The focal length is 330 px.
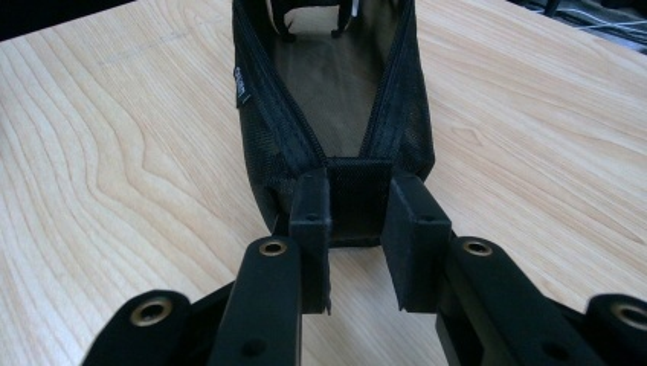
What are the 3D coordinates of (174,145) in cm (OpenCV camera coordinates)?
(-9.0, -2.3, 20.1)

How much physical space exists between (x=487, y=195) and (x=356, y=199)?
0.391ft

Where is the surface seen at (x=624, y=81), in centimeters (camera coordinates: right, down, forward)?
(22.9, -7.7, 25.0)

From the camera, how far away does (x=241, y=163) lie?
0.637 feet

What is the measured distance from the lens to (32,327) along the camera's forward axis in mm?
138

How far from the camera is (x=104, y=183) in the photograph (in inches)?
7.21

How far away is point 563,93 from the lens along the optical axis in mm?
240

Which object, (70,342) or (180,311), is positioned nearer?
(180,311)

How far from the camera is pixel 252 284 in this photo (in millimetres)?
61

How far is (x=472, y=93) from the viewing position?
0.779 ft

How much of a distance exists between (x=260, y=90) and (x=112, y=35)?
244 millimetres

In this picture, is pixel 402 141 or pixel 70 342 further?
pixel 70 342

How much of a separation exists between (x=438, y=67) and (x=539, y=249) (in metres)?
0.154

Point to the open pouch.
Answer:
(336, 92)

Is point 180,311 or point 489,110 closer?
point 180,311

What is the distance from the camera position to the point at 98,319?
140 mm

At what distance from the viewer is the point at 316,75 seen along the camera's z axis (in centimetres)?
24.0
